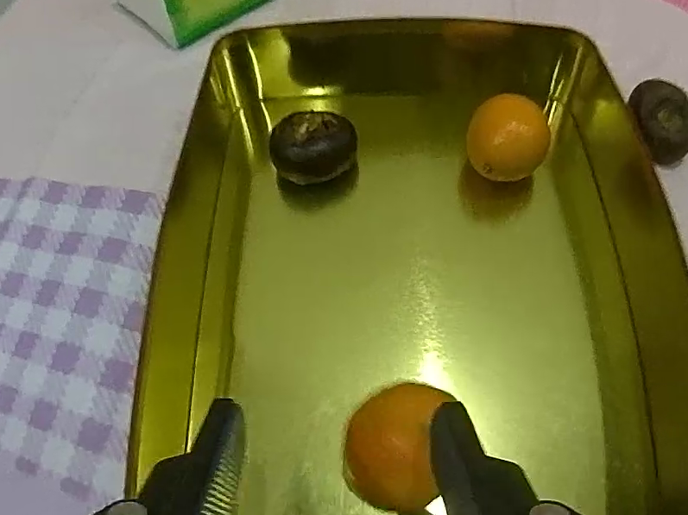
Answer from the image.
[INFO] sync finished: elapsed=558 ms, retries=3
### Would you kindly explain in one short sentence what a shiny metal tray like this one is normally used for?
It is normally used for baking, serving or carrying food.

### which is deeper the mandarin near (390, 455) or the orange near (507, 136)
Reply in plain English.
The more distant is the orange.

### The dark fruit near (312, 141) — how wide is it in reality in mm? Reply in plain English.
Probably around 38 mm.

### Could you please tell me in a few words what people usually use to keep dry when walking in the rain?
An umbrella or a raincoat

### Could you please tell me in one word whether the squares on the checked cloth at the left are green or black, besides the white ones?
Purple

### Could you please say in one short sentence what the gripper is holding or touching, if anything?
Its right finger is over or against a round orange fruit, but it isn't clear that it has a firm hold.

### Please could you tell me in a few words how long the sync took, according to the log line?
558 ms

